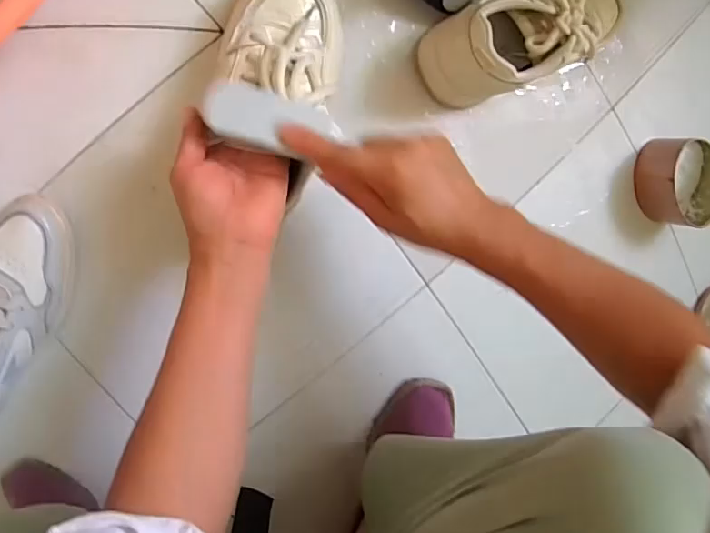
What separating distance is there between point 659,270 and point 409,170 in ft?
1.476

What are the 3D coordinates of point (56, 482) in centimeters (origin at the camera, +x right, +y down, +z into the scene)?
(-27.9, 21.2, 45.2)

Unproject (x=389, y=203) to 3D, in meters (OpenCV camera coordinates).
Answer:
(0.023, -0.040, 0.360)

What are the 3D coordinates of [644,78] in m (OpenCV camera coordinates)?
(0.363, -0.222, 0.589)

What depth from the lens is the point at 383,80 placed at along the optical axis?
49.7 centimetres

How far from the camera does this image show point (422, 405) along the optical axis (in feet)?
1.728

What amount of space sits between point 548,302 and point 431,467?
0.451 feet

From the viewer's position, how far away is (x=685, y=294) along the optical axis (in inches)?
25.49

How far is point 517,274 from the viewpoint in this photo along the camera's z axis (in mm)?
367

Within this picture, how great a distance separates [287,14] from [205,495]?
361mm

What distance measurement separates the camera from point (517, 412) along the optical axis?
24.13 inches

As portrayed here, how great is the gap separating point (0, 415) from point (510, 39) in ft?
1.963

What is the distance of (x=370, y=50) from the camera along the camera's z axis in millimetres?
482

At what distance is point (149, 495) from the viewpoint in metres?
0.296

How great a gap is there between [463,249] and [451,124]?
0.659 ft

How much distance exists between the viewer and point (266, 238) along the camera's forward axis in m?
0.369

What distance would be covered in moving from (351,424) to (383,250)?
172mm

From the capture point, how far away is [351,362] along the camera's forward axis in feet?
1.751
